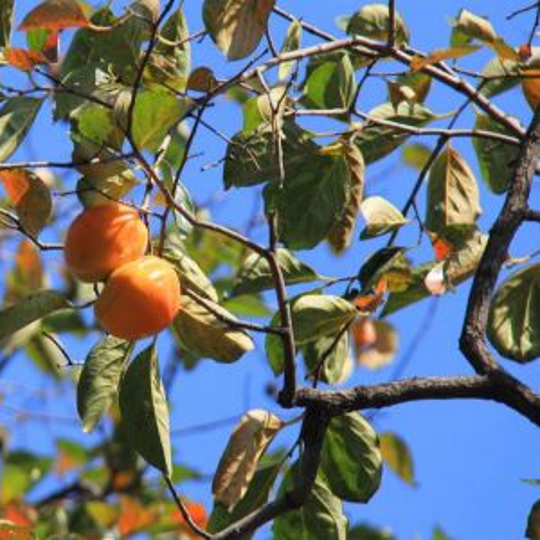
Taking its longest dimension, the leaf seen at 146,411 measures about 0.10 m.
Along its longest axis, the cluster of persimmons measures 0.11 m.
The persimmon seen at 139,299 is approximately 0.07 m in width.
